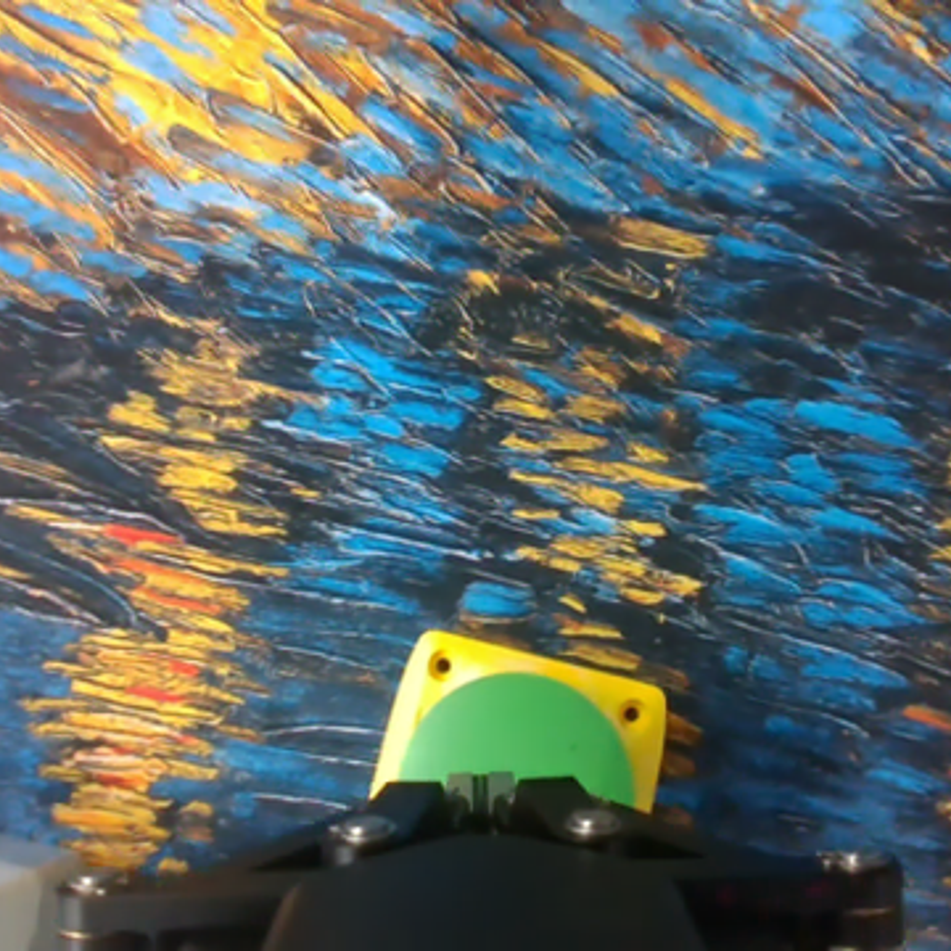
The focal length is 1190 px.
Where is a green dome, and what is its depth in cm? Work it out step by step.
Location: (527, 733)
Endpoints: (423, 721), (623, 744)
Size in the image = sqrt((623 - 423)^2 + (744 - 721)^2) = 201 px
True size: about 5.1 cm
Depth = focal length * true size / size in the image = 1190 * 5.1 / 201 = 30.2 cm
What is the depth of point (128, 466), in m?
0.395
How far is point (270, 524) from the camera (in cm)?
39.3
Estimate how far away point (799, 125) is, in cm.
41.9
